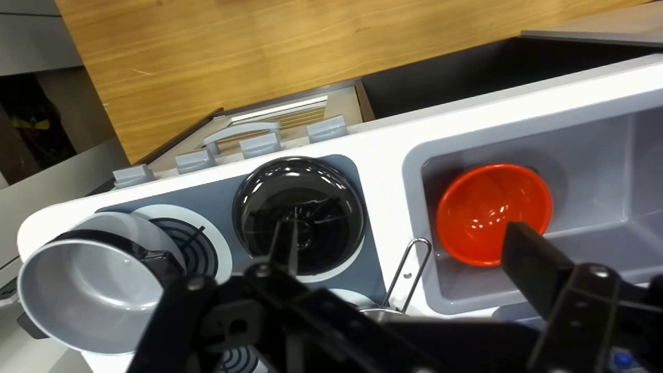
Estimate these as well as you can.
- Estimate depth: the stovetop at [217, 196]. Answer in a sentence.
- I'd estimate 0.339m.
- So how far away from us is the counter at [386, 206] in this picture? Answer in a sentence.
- It's roughly 0.343m from the lens.
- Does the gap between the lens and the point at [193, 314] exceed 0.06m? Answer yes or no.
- Yes
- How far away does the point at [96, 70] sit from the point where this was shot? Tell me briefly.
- Around 0.795m.
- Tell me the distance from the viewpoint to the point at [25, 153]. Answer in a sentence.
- I'd estimate 0.909m.
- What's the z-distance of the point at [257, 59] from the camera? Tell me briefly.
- 0.769m from the camera.
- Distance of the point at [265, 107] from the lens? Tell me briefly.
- 0.706m from the camera.
